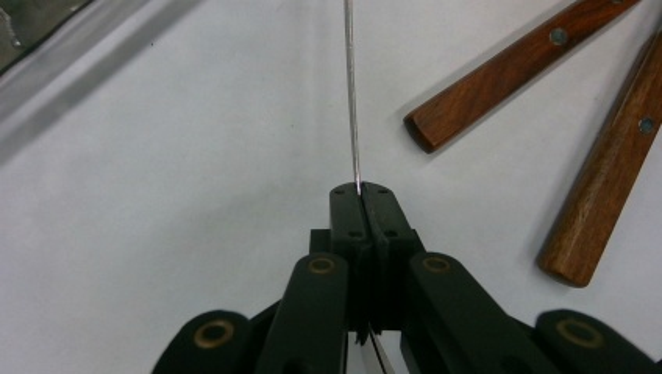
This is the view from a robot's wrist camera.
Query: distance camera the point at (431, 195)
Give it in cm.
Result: Around 13 cm.
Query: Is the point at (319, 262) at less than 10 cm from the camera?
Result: yes
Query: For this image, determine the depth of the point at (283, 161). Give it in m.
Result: It's about 0.13 m away.
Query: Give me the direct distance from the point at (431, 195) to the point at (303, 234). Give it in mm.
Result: 50 mm
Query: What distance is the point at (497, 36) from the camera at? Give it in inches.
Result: Roughly 5 in.
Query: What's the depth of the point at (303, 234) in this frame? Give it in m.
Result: Looks like 0.12 m.
